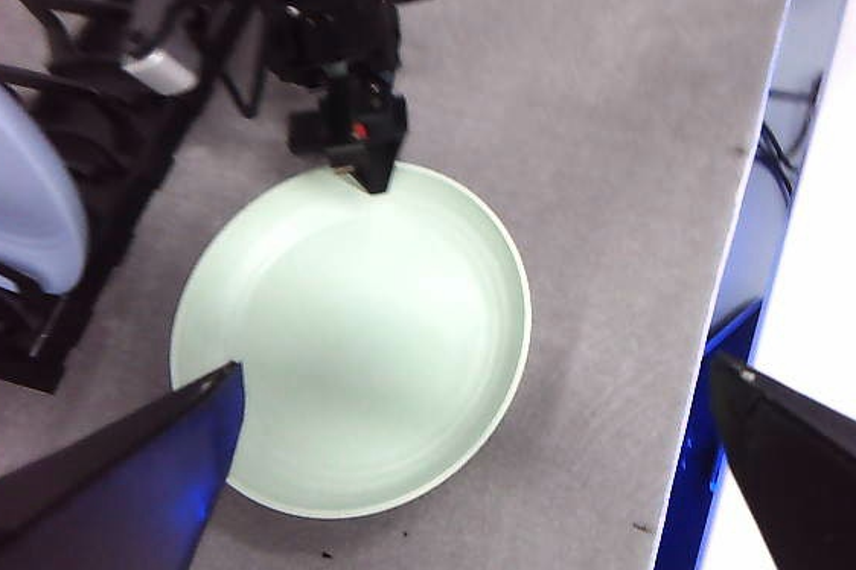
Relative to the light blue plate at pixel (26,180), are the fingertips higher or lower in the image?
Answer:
The fingertips are lower in the image.
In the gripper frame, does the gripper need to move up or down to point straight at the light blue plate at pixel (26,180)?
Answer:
You'd move down.
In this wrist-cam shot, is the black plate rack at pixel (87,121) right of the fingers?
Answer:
No.
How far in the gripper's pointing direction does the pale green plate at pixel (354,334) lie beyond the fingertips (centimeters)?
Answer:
Roughly 23.8 centimeters.
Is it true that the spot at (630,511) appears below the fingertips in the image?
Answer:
Yes.
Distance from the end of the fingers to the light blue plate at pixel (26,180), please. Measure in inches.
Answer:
Distance is 12.4 inches.
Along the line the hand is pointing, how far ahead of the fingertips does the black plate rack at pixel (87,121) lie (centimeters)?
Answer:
About 33.1 centimeters.
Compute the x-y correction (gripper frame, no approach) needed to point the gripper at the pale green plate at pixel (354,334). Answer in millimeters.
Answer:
Go 72 millimeters left and 117 millimeters down.
